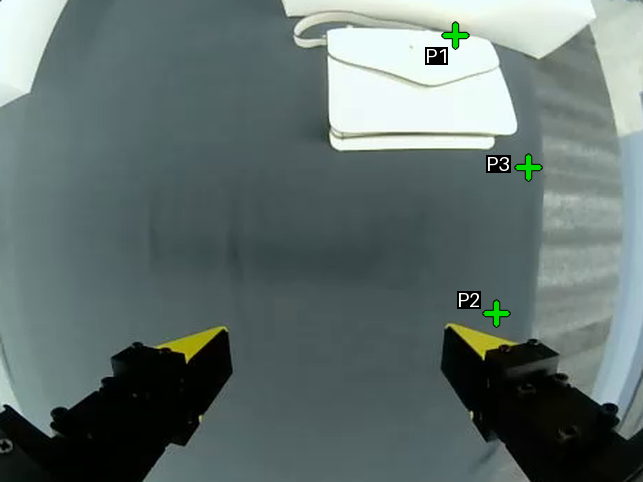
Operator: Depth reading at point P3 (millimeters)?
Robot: Somewhere near 305 mm.
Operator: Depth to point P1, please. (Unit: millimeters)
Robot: I'd say 246 mm.
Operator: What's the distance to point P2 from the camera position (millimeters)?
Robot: Depth: 319 mm.
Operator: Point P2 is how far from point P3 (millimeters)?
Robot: Around 192 mm.
